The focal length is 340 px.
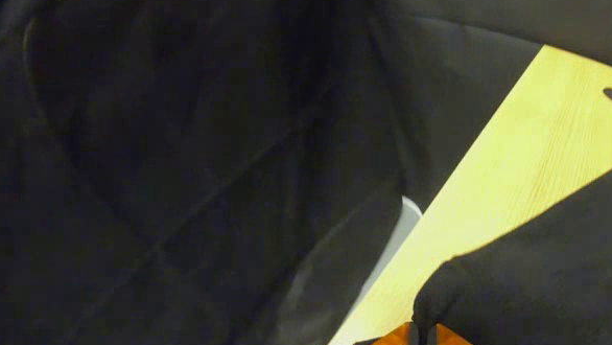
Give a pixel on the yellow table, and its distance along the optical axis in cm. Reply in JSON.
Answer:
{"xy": [535, 142], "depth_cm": 23.4}

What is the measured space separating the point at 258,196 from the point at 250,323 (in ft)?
0.944

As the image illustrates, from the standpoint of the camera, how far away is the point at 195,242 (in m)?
0.452

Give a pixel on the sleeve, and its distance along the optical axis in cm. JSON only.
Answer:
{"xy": [588, 289], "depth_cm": 12.4}

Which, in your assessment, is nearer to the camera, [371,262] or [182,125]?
[182,125]

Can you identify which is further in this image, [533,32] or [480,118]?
[480,118]

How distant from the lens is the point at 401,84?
738 mm

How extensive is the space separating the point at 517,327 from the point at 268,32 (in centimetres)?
47.8

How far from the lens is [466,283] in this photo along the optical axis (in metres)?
0.156

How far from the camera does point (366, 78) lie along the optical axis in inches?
27.43

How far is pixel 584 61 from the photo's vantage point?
14.51 inches

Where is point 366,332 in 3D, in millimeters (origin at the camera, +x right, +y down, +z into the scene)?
(25, 94, 151)

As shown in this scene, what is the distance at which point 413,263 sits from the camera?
0.176 meters

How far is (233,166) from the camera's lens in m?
0.472

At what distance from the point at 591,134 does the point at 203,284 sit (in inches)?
22.04

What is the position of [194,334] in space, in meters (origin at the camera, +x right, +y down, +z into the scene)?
(-0.213, 0.285, 0.476)

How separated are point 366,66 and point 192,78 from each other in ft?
1.407

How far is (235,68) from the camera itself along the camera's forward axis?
0.421 m

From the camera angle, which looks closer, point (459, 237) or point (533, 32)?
point (459, 237)
